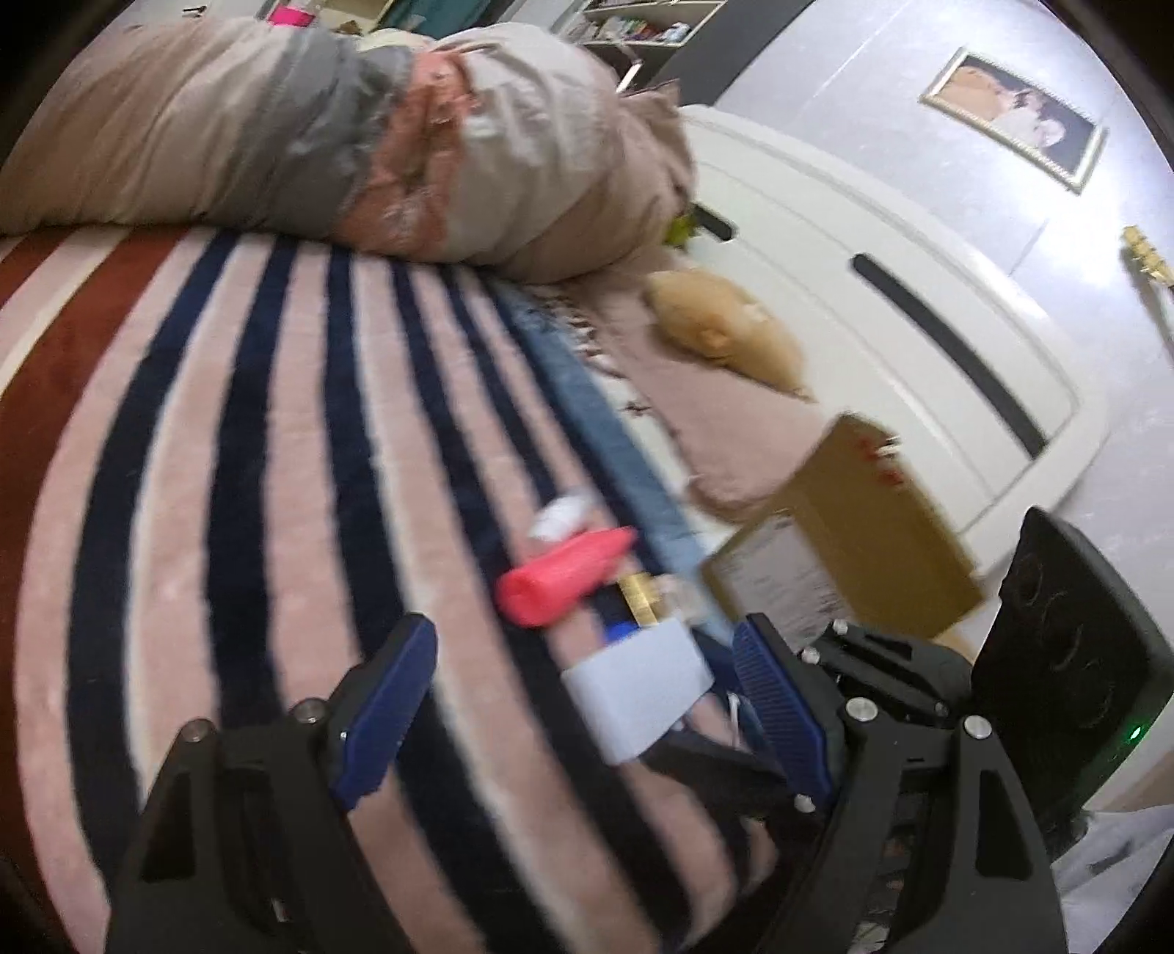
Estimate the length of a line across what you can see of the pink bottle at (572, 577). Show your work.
Physical span: about 3.1 cm
Opposite edges: (555, 547), (582, 596)
Span in pixels = sqrt((582 - 555)^2 + (596 - 547)^2) = 56 px
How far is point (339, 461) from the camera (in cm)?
22.4
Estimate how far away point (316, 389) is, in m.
0.249
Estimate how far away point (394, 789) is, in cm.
13.3
